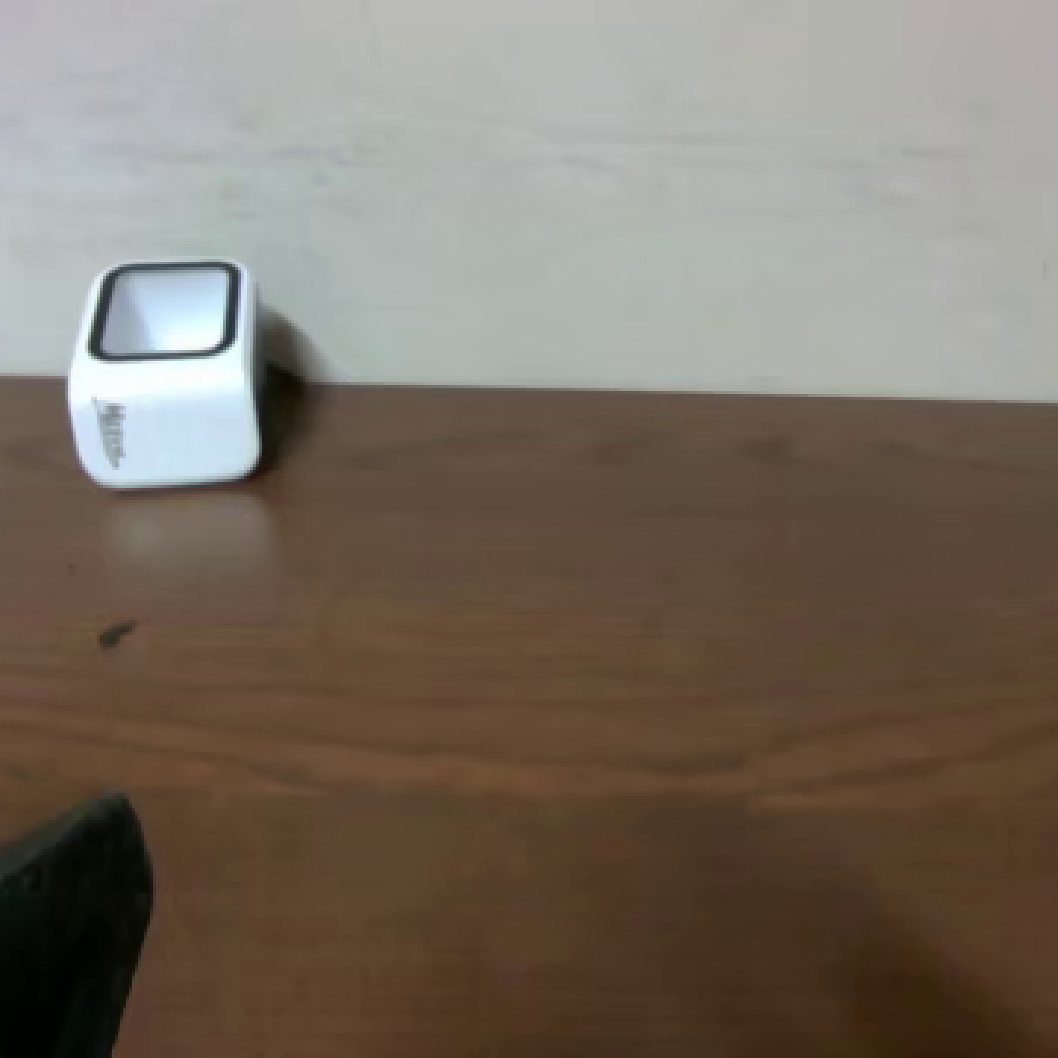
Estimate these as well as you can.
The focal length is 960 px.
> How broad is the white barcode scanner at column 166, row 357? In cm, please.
9.0 cm
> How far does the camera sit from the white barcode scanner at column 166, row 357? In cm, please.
47.5 cm
